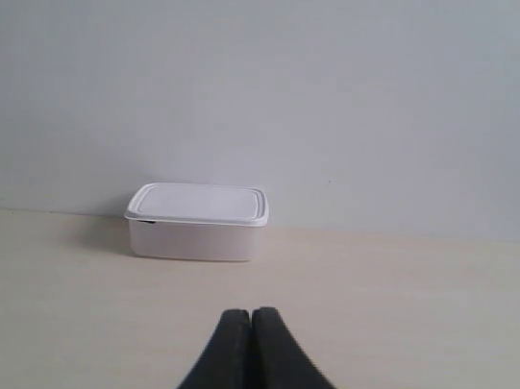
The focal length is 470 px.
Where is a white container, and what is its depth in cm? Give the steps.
Location: (179, 221)
Opposite edges: (127, 218), (265, 226)
Size in pixels = √((265 − 127)² + (226 − 218)²) = 138 px
Real size ≈ 17.7 cm
Distance from the camera = focal length × real size / size in pixels = 470 × 17.7 / 138 = 60.3 cm
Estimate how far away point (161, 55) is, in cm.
64.5
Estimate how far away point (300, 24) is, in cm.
61.8
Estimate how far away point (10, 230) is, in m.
0.69
